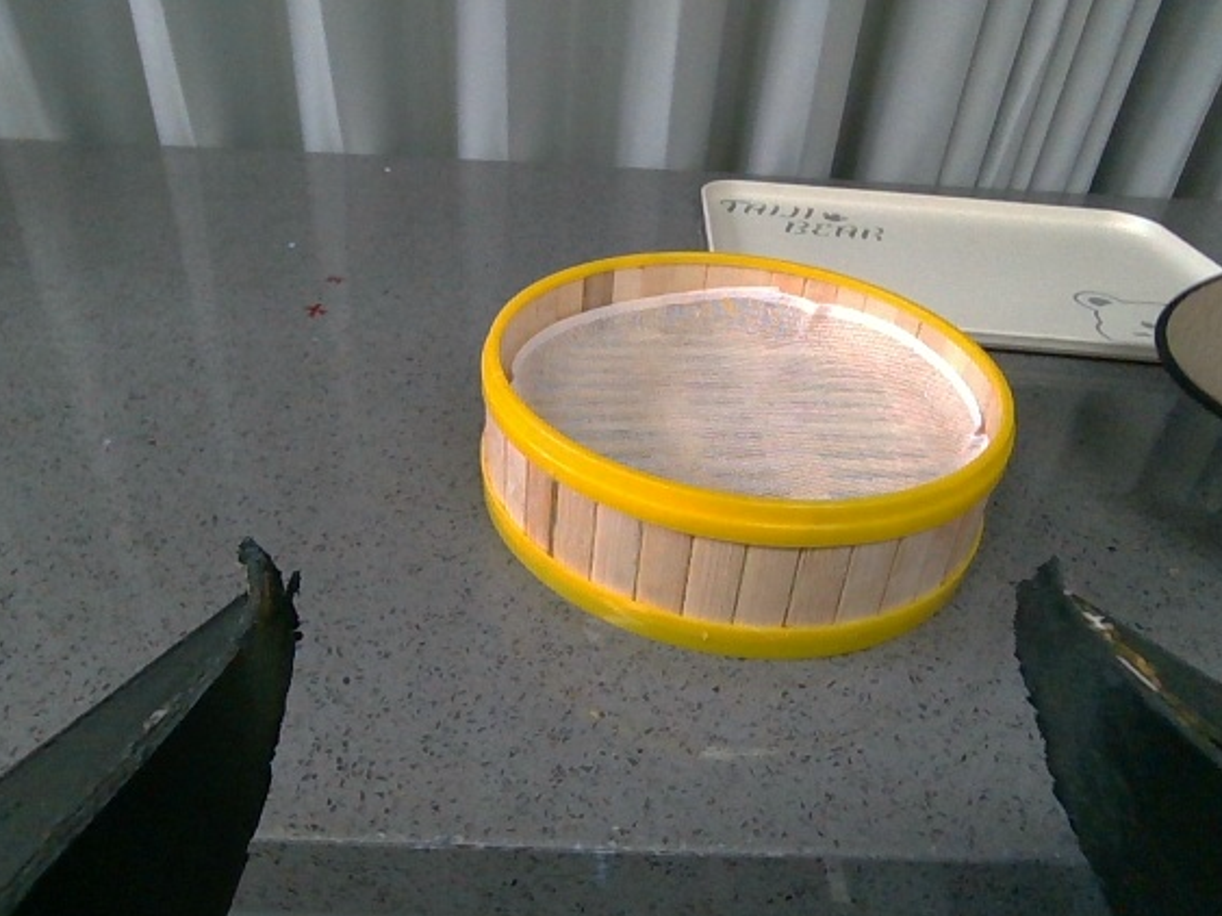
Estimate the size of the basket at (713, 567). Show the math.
Physical size ≈ 18.3 cm
Edge pixels: (486, 419), (991, 491)
Size in pixels = √((991 − 486)² + (491 − 419)²) = 510 px
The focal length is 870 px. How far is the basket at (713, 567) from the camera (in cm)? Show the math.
Distance = focal length × physical size / size in pixels = 870 × 18.3 / 510 = 31.2 cm
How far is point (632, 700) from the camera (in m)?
0.288
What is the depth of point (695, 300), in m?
0.458
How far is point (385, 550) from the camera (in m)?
0.345
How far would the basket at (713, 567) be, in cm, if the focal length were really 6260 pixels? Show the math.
Distance = focal length × physical size / size in pixels = 6260 × 18.3 / 510 = 224.6 cm
